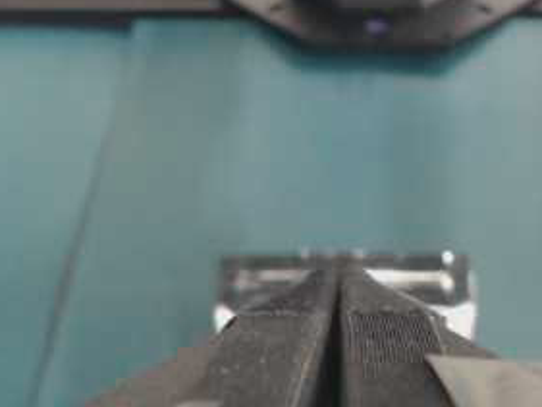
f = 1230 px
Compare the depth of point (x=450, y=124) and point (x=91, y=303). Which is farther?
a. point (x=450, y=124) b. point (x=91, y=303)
a.
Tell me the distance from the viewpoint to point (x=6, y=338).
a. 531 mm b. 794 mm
a.
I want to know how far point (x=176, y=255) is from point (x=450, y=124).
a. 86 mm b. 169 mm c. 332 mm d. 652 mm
b.
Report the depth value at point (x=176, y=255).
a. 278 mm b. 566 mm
b.
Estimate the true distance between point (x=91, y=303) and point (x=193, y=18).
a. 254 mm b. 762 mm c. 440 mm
a.
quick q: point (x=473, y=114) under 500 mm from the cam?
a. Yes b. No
b.
